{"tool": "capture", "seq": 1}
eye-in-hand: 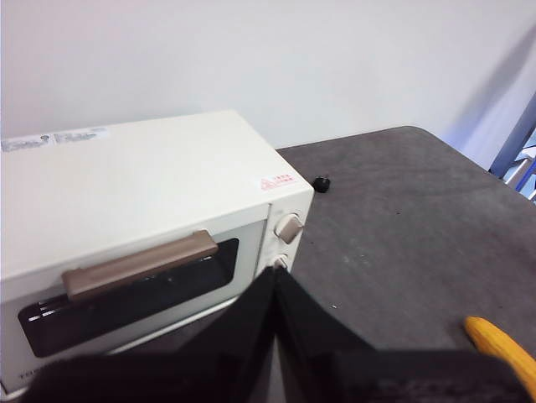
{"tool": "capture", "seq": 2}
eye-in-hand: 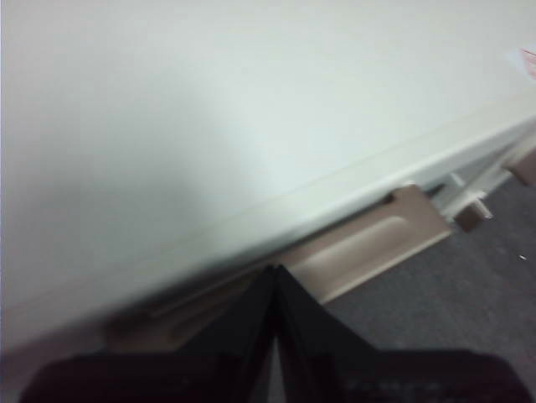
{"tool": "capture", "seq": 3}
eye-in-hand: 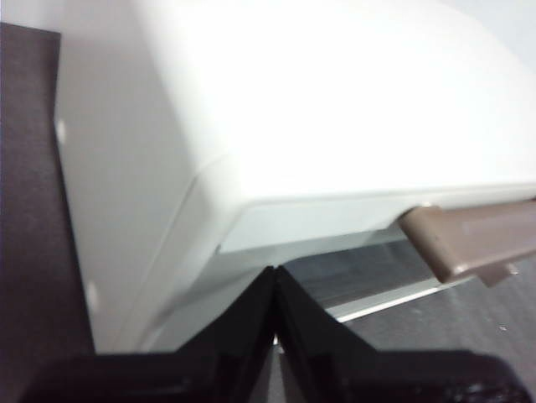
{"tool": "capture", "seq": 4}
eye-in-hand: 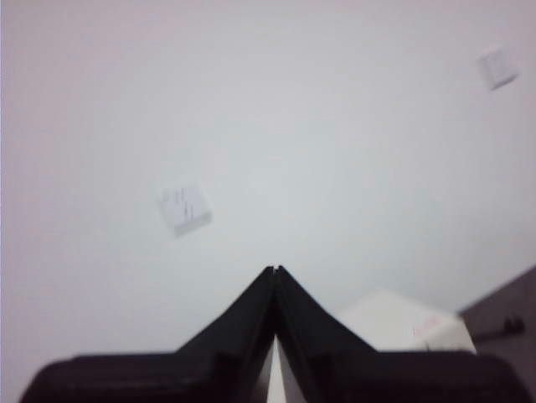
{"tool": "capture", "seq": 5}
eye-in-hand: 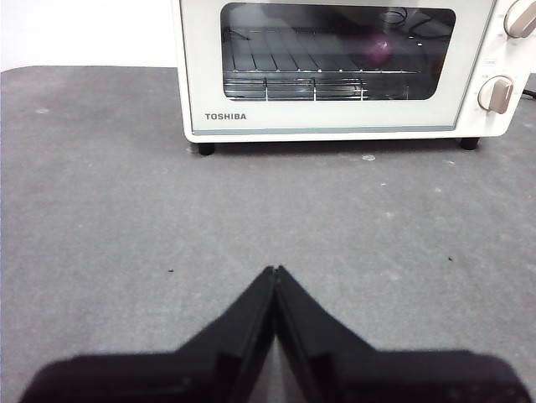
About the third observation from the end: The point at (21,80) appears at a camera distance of 336 mm.
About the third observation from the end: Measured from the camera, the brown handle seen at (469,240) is 142 mm away.
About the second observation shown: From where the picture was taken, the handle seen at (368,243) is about 148 mm away.
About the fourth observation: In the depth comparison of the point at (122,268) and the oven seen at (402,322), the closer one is the oven seen at (402,322).
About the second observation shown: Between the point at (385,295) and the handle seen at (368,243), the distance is 209 mm.
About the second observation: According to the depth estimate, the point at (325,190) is 144 mm from the camera.
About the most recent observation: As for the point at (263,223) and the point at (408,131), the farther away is the point at (408,131).
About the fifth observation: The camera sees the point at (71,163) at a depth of 404 mm.
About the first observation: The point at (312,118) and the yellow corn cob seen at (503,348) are 594 mm apart.
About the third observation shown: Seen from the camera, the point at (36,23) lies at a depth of 380 mm.
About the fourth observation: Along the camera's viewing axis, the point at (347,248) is 889 mm out.
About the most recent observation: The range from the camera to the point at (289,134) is 400 mm.
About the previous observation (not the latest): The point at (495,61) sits 994 mm from the camera.
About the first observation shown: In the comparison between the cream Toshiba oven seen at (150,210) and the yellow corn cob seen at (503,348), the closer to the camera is the cream Toshiba oven.
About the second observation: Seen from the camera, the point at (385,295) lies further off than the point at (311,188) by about 194 mm.
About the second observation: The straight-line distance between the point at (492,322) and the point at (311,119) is 285 mm.
